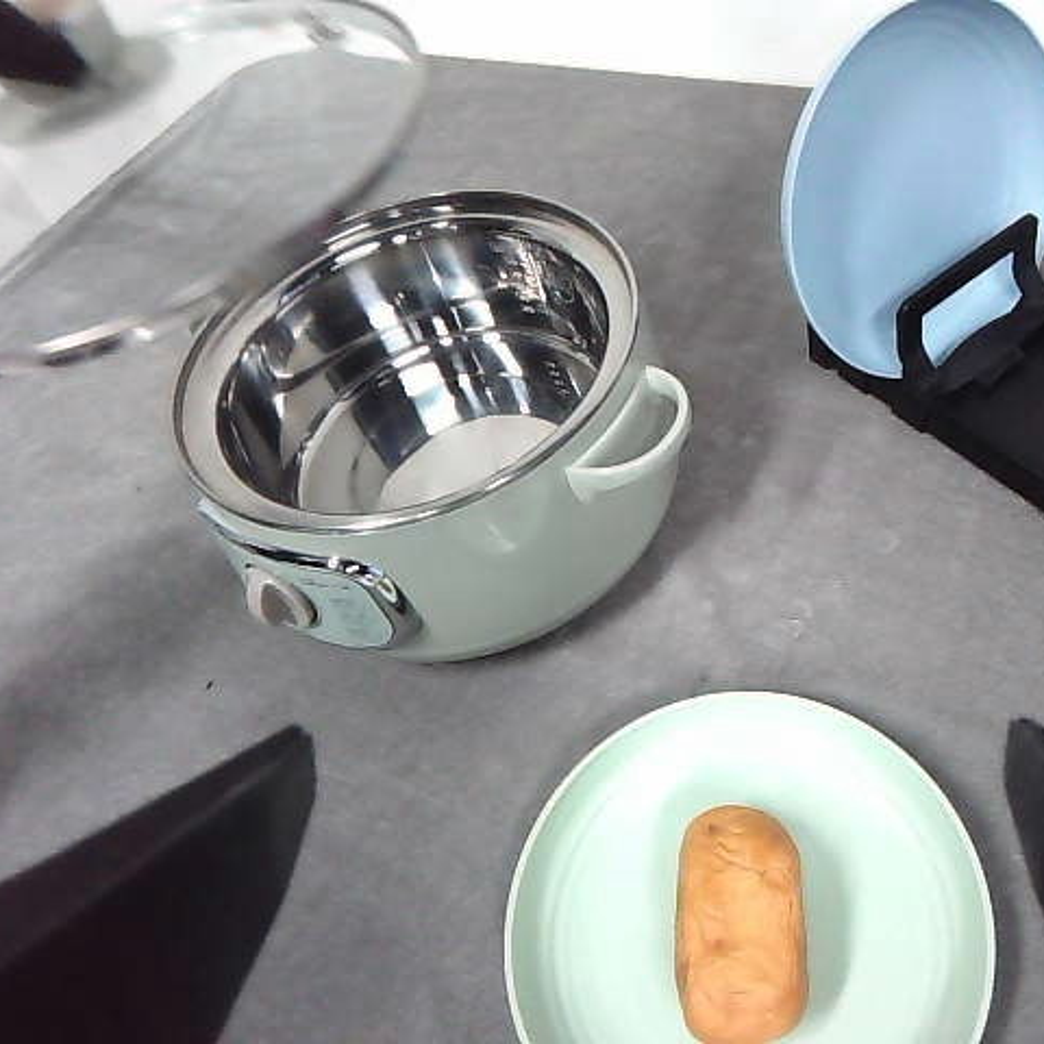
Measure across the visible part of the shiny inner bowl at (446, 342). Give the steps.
Actual span ≈ 21.8 cm
Edges: (236, 481), (602, 237)
Span in the image = √((602 - 236)² + (481 - 237)²) = 440 px
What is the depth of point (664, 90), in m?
0.84
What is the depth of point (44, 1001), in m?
0.07
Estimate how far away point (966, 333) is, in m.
0.58
